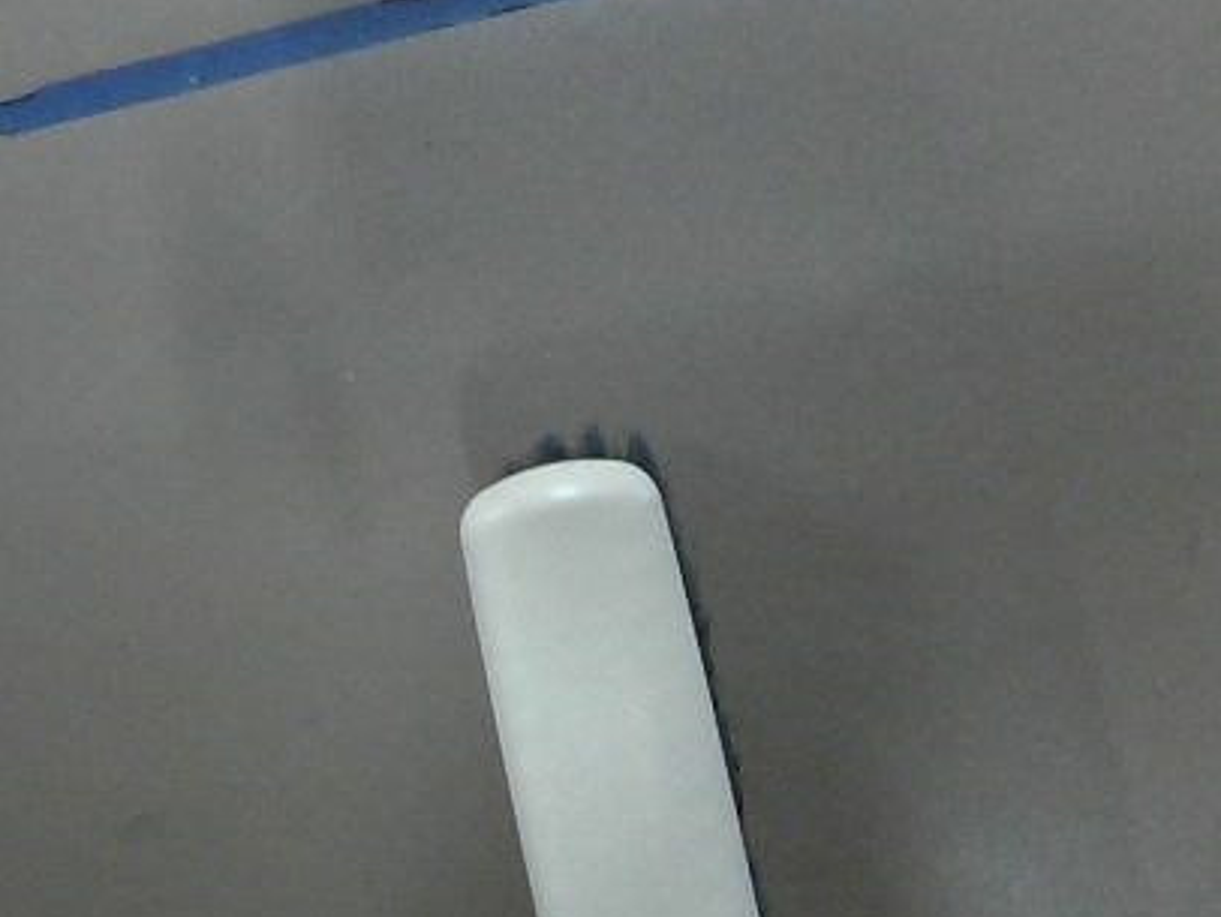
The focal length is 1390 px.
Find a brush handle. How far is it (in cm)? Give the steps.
Position in the image: (608, 741)
Opposite edges: (515, 803), (724, 758)
Apparent size = sqrt((724 - 515)**2 + (803 - 758)**2) = 214 px
Actual size ~ 4.0 cm
Distance = focal length * actual size / apparent size = 1390 * 4.0 / 214 = 26.0 cm
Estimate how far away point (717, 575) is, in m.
0.31
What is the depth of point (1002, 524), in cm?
29.9
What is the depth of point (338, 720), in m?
0.32
